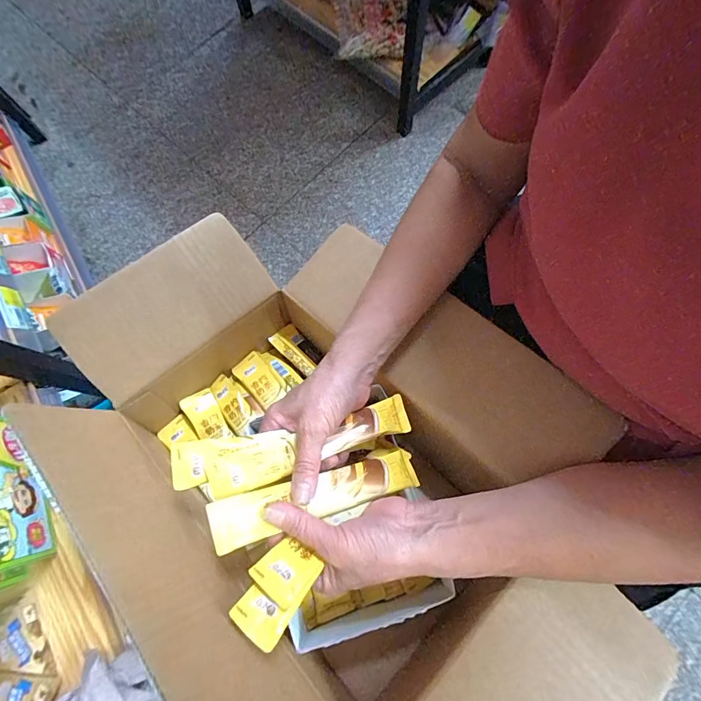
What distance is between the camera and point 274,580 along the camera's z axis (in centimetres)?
28.8

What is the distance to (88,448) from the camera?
32.6cm

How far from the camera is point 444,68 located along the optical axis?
1062mm

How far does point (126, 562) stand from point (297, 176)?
102.9 centimetres

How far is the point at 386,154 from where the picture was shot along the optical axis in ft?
3.635

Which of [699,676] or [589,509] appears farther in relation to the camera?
[699,676]

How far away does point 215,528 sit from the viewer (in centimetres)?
29.4

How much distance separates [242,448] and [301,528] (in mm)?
78

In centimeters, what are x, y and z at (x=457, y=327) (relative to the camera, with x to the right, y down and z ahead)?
(10.2, -2.2, 38.8)

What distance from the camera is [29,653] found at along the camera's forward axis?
17.53 inches

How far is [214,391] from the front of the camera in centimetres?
48.3

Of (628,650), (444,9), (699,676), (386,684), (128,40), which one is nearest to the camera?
(628,650)

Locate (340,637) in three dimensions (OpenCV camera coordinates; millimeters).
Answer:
(-8, 225, 325)

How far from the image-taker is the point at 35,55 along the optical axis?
123.2 cm

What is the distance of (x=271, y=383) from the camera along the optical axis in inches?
19.00

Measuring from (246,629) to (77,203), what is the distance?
3.971 feet

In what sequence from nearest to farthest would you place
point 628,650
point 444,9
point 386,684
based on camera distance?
point 628,650, point 386,684, point 444,9

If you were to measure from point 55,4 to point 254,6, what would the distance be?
26.21 inches

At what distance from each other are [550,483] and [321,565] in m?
0.184

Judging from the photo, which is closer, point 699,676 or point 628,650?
point 628,650

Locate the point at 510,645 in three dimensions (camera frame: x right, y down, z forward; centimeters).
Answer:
(11.3, 20.8, 29.4)

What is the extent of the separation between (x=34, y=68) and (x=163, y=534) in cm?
157.3

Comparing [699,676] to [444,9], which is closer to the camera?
[699,676]
